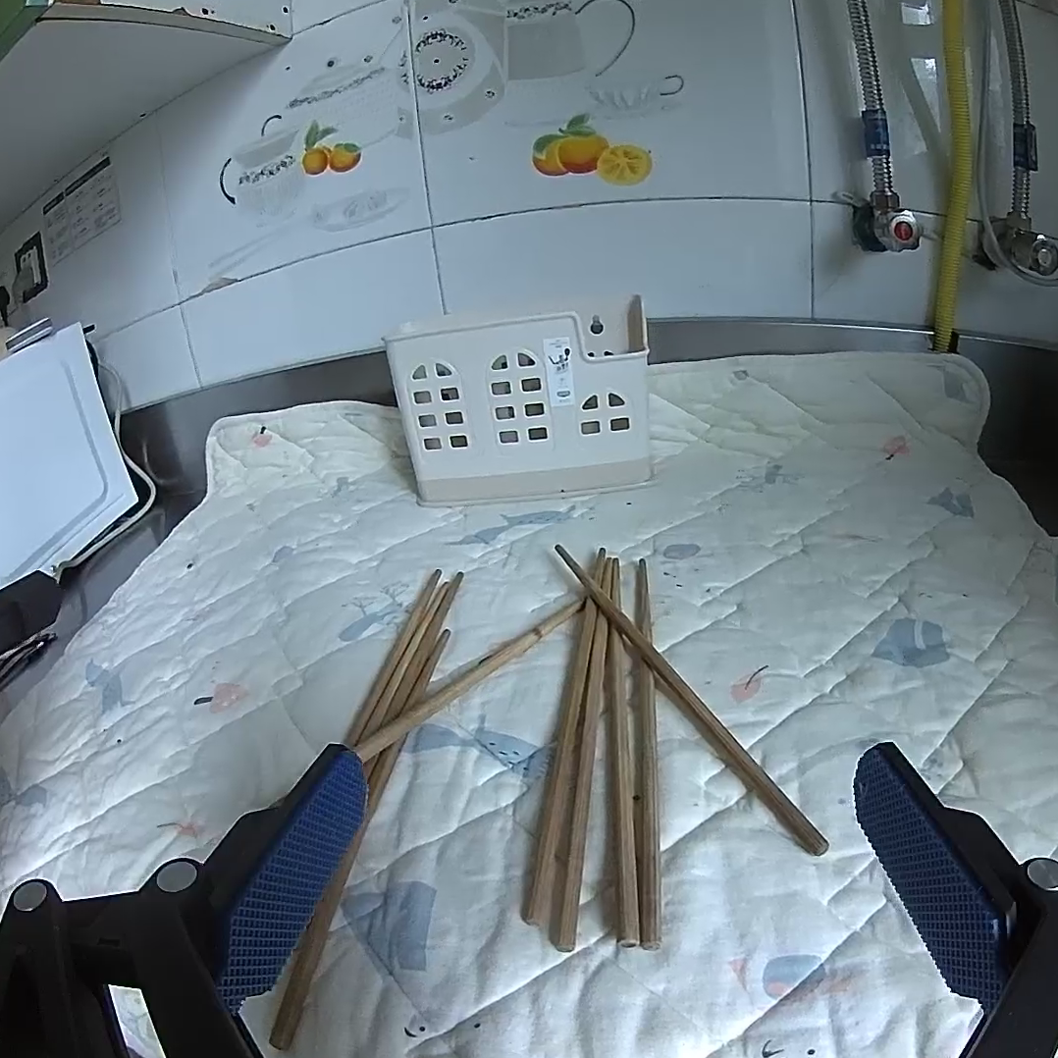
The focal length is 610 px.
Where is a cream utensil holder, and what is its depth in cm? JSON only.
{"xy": [524, 418], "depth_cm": 43.5}
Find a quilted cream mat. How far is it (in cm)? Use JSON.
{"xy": [901, 600], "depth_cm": 32.2}
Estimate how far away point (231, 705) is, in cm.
29.5
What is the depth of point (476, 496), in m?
0.470
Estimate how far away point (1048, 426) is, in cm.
46.2
